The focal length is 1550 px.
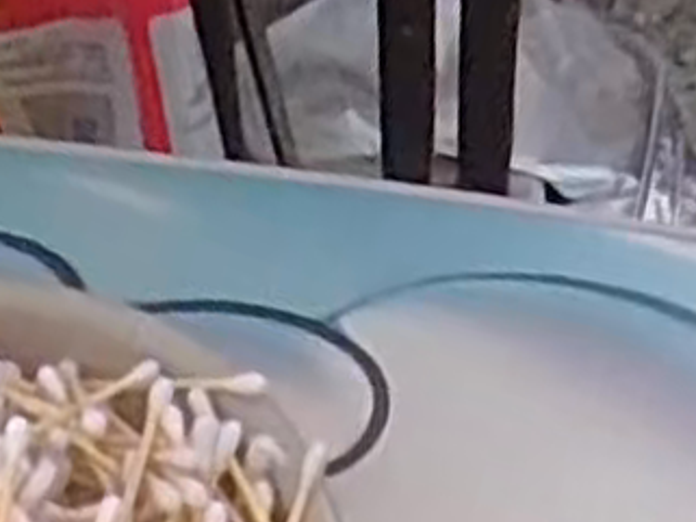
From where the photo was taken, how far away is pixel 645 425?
433mm

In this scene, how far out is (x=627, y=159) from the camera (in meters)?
1.339

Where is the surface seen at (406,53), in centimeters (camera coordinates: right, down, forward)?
(3.4, -12.4, 92.8)

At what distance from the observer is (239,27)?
0.903 metres

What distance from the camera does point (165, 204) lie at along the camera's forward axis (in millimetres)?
487

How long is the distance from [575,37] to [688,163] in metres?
0.173

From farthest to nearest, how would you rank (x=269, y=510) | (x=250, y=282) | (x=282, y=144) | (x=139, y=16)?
(x=282, y=144)
(x=139, y=16)
(x=250, y=282)
(x=269, y=510)

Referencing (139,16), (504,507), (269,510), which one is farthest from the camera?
(139,16)

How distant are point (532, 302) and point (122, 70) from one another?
1.411ft

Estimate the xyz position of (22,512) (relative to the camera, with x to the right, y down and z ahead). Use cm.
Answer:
(-6.3, 4.9, 29.7)

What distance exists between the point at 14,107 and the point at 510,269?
19.49 inches

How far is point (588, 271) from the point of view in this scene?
47.3 centimetres

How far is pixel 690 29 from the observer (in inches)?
57.58

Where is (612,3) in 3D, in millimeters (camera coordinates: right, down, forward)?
(244, -240, 1470)

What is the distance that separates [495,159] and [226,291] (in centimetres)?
65.7

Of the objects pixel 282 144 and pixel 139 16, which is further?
pixel 282 144

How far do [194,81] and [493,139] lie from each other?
0.972 ft

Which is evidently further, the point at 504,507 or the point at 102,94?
the point at 102,94

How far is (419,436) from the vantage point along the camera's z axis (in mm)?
427

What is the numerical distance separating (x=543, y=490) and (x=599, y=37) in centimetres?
105.0

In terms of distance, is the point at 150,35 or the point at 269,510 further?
the point at 150,35

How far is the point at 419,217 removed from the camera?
0.487 meters

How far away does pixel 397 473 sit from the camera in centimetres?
41.9
